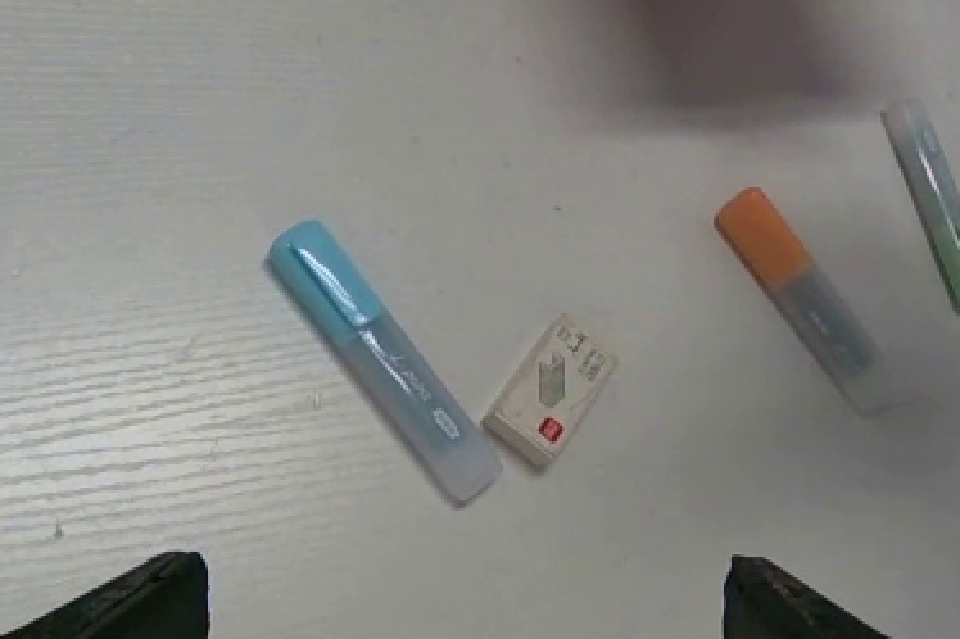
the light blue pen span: 0.118 m.
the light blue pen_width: 0.024 m.
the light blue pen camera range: 0.362 m.
